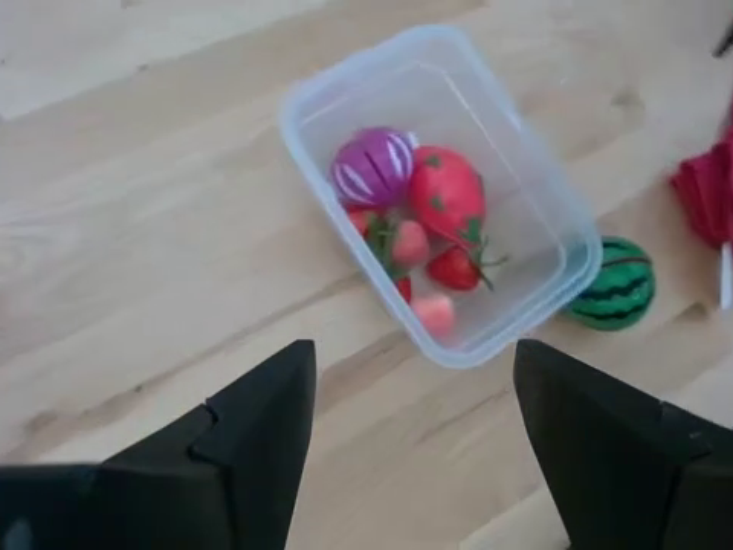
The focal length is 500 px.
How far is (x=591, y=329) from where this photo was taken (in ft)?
1.164

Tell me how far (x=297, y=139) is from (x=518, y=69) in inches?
8.55

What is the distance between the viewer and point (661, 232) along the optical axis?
0.376m

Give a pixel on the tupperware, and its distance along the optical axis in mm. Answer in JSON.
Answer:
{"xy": [552, 207], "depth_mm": 285}

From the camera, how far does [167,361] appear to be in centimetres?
30.7

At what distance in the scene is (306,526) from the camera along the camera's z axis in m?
0.304

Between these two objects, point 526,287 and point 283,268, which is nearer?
point 283,268

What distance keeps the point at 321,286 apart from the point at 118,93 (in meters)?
0.185

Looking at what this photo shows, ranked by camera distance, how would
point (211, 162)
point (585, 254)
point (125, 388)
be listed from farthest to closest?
point (211, 162) > point (125, 388) > point (585, 254)

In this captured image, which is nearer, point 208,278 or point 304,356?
point 304,356

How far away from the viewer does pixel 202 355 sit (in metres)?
0.311

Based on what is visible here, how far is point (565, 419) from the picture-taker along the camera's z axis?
0.083 meters

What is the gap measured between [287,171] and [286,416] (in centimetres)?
27.6

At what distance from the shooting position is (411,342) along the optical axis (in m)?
0.333

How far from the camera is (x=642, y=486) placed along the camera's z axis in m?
0.063

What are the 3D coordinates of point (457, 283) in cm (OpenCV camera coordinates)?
(5.9, 0.5, 31.9)

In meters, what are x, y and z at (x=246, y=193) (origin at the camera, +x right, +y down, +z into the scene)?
(-0.080, -0.054, 0.331)

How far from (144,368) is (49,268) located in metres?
0.085
